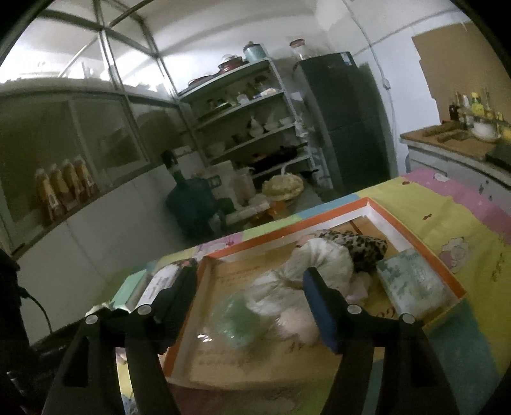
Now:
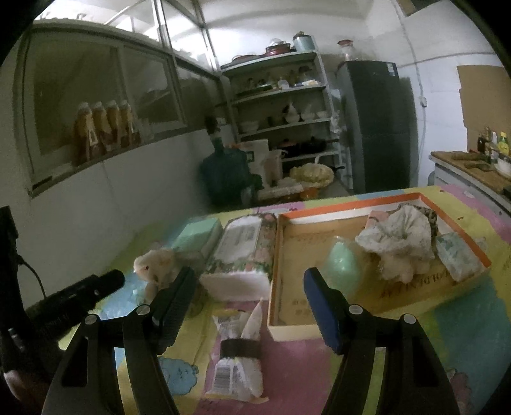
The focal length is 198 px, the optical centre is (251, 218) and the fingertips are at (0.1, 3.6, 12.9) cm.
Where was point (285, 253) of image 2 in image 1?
[208, 298]
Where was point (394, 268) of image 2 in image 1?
[291, 326]
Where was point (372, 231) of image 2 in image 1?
[265, 280]
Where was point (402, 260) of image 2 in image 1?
[301, 316]
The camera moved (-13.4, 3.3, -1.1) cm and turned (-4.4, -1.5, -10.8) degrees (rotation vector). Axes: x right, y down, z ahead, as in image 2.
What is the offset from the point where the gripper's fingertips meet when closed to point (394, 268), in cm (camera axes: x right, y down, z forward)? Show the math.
Same point in image 1: (291, 326)
Lens distortion: too large to triangulate
Depth by eye ≈ 16.8 cm
Right of the camera ≈ 15.6 cm
Down from the camera ≈ 5.5 cm
From the fingertips = (right, down, depth) - fingertips = (15.6, 5.5, 16.8) - (0.1, 3.6, 12.9) = (15.5, 1.9, 3.9) cm
Is that point where the fingertips would close? no
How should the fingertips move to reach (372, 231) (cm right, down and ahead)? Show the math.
Same point in image 1: (265, 280)
Lens distortion: too large to triangulate
Depth by eye ≈ 20.2 cm
Right of the camera ≈ 14.4 cm
Down from the camera ≈ 1.6 cm
From the fingertips = (right, down, depth) - fingertips = (14.4, 1.6, 20.2) - (0.1, 3.6, 12.9) = (14.3, -2.0, 7.3) cm
Is that point where the fingertips would close? no
